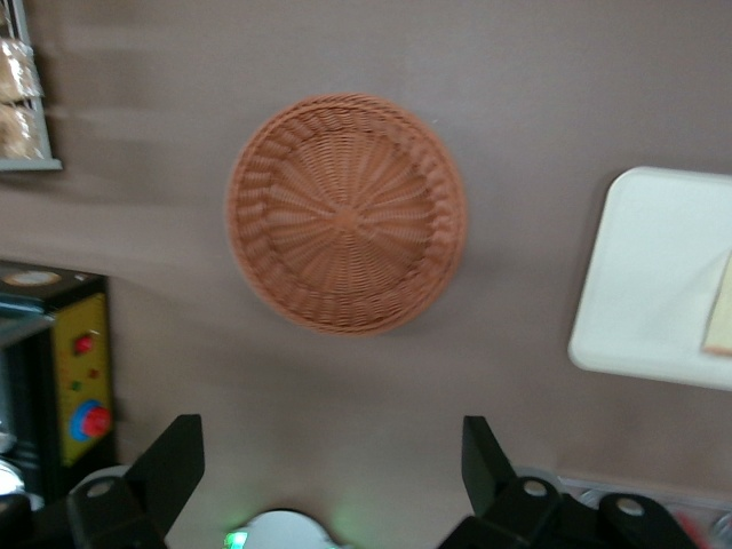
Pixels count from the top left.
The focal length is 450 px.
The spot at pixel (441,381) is 0 mm above the tabletop.
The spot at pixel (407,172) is 16 mm above the tabletop.
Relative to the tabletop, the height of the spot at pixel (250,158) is 53 mm.
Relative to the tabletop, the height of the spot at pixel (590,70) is 0 mm.
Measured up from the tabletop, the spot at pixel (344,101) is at 59 mm.
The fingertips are 445 mm off the tabletop.
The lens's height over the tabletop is 586 mm.
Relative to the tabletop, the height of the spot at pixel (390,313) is 43 mm.
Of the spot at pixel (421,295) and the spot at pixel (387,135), the spot at pixel (421,295) is higher.
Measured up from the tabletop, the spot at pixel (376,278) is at 16 mm.
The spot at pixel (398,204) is 15 mm above the tabletop.
